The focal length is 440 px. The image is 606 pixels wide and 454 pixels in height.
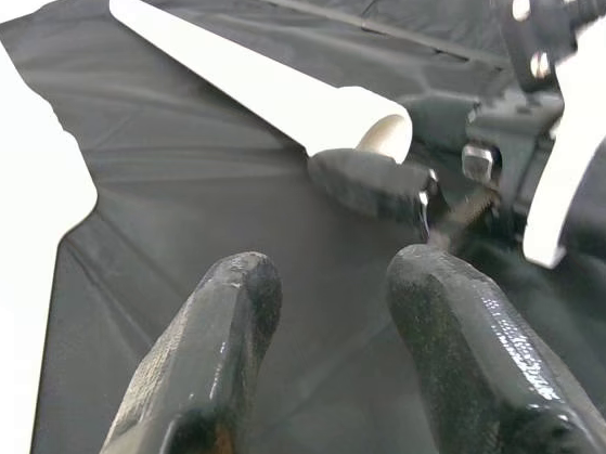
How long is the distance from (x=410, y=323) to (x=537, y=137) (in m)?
0.109

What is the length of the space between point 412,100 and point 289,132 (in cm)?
7.3

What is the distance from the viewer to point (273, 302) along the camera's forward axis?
9.7 cm

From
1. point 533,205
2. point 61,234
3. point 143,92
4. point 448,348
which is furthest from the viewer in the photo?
point 143,92

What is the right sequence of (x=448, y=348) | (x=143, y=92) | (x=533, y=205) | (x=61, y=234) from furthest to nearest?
(x=143, y=92), (x=61, y=234), (x=533, y=205), (x=448, y=348)

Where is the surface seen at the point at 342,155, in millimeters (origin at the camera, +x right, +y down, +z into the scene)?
(19, -34, 209)

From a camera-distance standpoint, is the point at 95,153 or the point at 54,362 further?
the point at 95,153

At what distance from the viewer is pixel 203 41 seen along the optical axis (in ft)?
1.154

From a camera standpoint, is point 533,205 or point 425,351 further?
point 533,205

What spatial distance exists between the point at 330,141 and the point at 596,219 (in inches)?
5.03

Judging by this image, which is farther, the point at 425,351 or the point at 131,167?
the point at 131,167

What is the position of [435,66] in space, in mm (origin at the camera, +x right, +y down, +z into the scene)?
(101, -123, 337)

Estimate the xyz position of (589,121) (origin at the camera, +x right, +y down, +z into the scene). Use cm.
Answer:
(9.4, -3.4, 14.4)

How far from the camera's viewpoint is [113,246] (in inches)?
9.63

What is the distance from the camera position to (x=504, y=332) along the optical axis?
0.063 m

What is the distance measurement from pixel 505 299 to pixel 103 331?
7.63 inches

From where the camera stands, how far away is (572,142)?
0.148 metres

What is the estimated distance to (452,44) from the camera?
359 millimetres

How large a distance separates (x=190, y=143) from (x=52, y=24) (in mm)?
308

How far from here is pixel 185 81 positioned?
365mm

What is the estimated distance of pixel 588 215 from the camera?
0.145 metres

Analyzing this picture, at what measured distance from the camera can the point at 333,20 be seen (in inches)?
16.79

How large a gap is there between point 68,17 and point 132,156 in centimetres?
29.6
